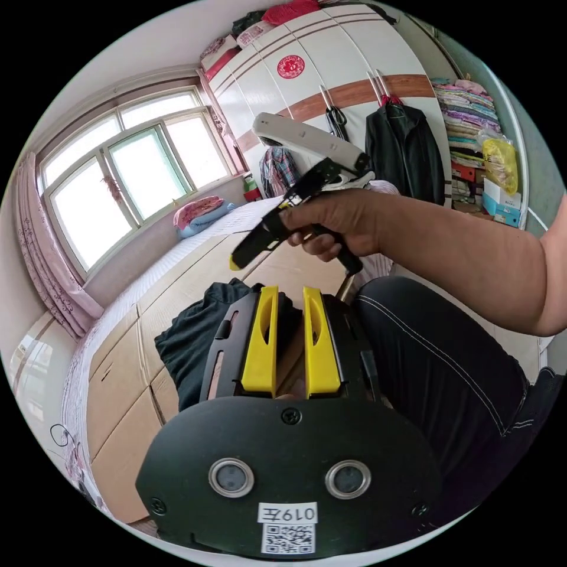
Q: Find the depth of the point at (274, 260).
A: 0.95m.
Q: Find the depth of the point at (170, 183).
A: 3.62m.
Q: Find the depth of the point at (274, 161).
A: 3.42m.
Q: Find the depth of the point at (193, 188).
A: 4.10m.
